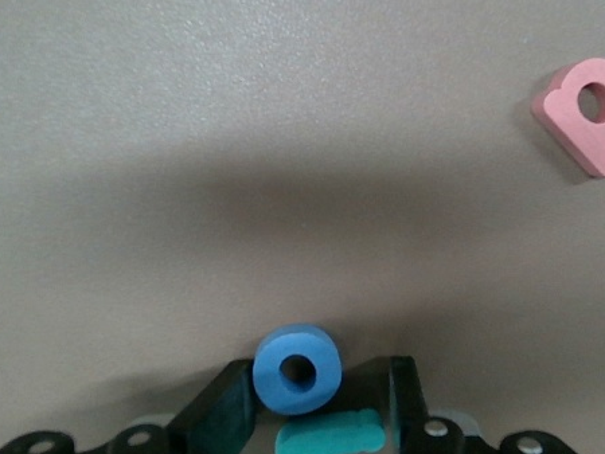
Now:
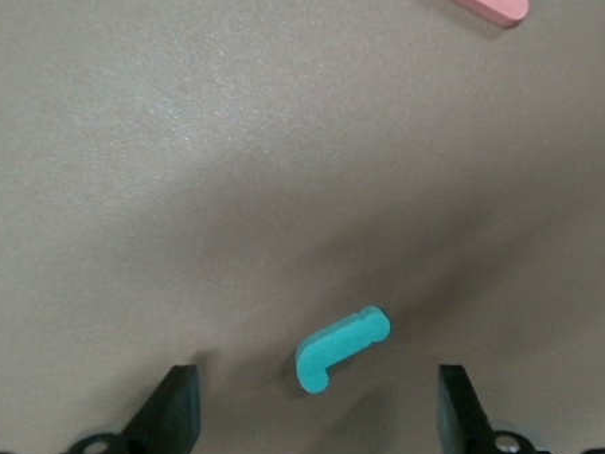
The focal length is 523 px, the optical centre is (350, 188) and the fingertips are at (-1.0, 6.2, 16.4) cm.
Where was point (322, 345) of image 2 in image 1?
[309, 438]
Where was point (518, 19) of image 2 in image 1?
out of view
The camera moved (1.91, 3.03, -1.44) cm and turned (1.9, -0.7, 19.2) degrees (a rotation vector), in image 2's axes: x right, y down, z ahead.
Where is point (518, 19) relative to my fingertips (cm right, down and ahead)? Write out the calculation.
Match in image 1: out of view, so can't triangulate
Depth ≈ 16.4 cm
Right of the camera = (x − centre x) × depth / focal length = (518 − 350) × 16.4 / 523 = 5.3 cm
Down from the camera = (y − centre y) × depth / focal length = (19 − 188) × 16.4 / 523 = -5.3 cm
From the fingertips = (right, down, depth) − fingertips = (5.3, -5.3, 16.4) − (-1.0, 6.2, 16.4) = (6.3, -11.5, 0.0) cm
Between the fingers? no
